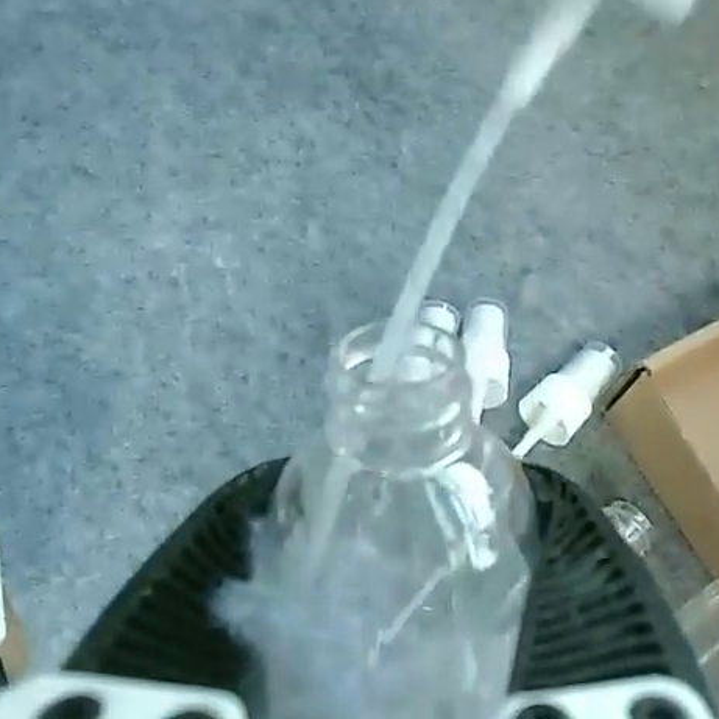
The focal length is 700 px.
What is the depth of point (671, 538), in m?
0.254
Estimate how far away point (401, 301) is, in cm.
28.5
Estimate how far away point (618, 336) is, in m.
0.293
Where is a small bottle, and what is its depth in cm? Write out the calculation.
Position in the image: (633, 523)
Edge pixels: (615, 502), (650, 546)
Size in pixels = √((650 − 615)² + (546 − 502)²) = 56 px
Actual size ≈ 1.9 cm
Distance = focal length × actual size / size in pixels = 700 × 1.9 / 56 = 23.8 cm
